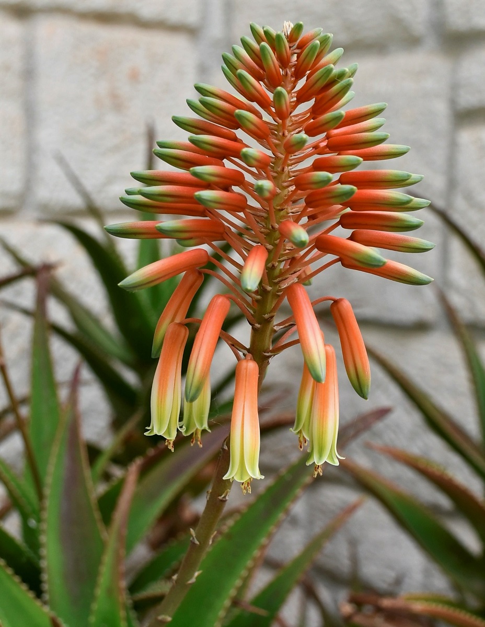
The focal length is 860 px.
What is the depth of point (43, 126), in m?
0.574
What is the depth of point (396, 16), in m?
0.553
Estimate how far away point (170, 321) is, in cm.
25.6
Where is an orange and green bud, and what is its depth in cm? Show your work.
Location: (245, 426)
Endpoints: (244, 491), (246, 359)
Size in the image = sqrt((246 - 244)^2 + (491 - 359)^2) = 132 px
Physical size: about 3.7 cm
Depth = focal length * physical size / size in the image = 860 * 3.7 / 132 = 24.1 cm
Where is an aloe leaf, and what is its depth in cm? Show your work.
Location: (43, 387)
Endpoints: (43, 273), (43, 483)
Size in the image = 483 - 273 = 210 px
Physical size: about 10.3 cm
Depth = focal length * physical size / size in the image = 860 * 10.3 / 210 = 42.2 cm
